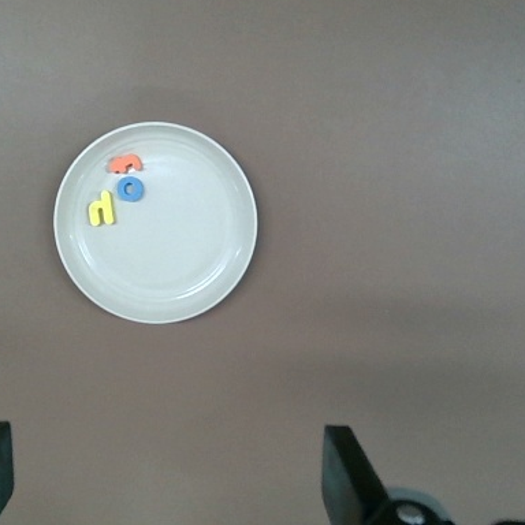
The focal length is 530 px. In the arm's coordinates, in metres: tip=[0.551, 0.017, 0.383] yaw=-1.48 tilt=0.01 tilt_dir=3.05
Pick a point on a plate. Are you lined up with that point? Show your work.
Plate: at (171, 254)
Where the gripper would land: (193, 255)
Offset right in the picture ≈ -0.022 m
Offset up in the picture ≈ 0.001 m
Picture right, in the arm's axes = (cos(yaw), sin(yaw)) = (cos(-1.48), sin(-1.48)) = (0.091, -0.996)
Picture up, in the arm's axes = (-sin(yaw), cos(yaw)) = (0.996, 0.091)
Move = offset right × picture right + offset up × picture up = -0.022 × (0.091, -0.996) + 0.001 × (0.996, 0.091) = (-0.001, 0.022) m
Target = tip + move = (0.551, 0.017) + (-0.001, 0.022) = (0.550, 0.039) m
Distance to move = √((-0.001)² + 0.022²) = 0.022 m
Lined up (within 0.02 m)? 0.022 ≥ 0.02, so no
